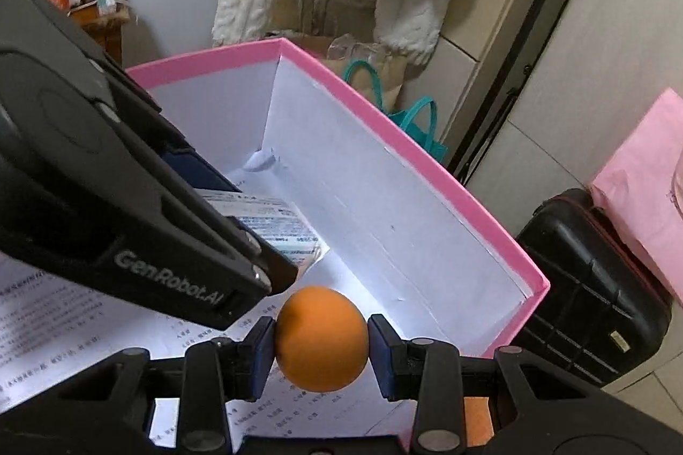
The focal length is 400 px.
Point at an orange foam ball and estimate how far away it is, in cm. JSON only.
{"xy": [321, 332], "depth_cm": 13.2}
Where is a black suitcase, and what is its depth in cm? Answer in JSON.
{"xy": [604, 315], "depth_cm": 56.0}
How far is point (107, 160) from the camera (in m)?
0.071
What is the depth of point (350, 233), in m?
0.251
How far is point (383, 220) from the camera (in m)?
0.220
